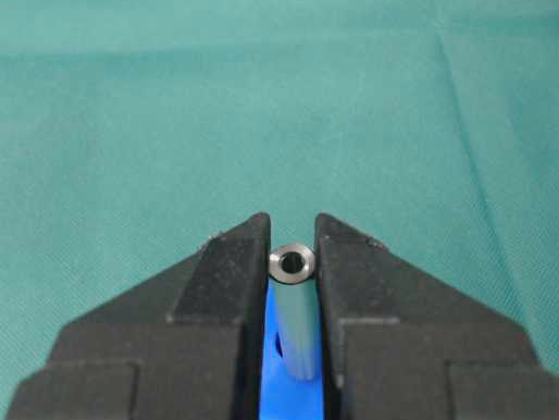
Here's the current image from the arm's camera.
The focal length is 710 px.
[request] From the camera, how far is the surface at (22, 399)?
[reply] 79 millimetres
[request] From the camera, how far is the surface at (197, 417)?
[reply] 80 millimetres
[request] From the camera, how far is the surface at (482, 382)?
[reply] 80 millimetres
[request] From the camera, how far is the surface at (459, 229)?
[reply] 271 millimetres
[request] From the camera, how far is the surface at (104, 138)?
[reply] 295 millimetres
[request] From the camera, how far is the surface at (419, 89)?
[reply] 306 millimetres
